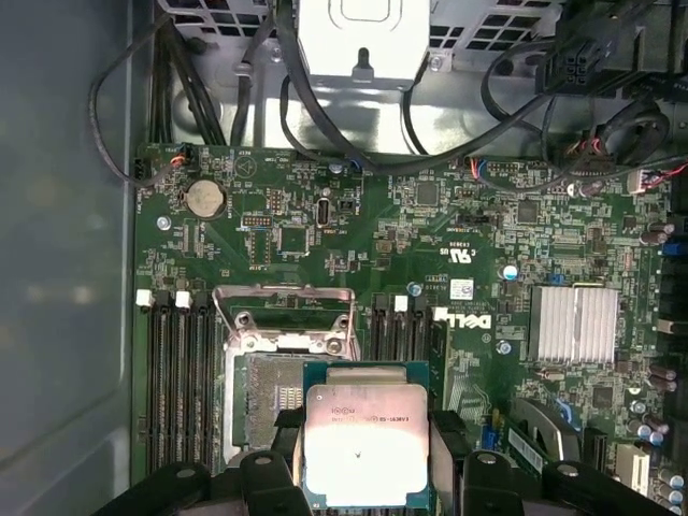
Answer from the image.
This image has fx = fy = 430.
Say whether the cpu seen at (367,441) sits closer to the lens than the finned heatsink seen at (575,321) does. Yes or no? Yes
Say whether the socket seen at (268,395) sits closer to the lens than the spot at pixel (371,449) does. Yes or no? No
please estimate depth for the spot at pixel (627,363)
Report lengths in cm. About 24.7 cm
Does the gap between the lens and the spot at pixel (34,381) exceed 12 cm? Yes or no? Yes
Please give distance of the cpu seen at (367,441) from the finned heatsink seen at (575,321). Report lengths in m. About 0.158 m
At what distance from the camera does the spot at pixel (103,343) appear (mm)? About 215 mm
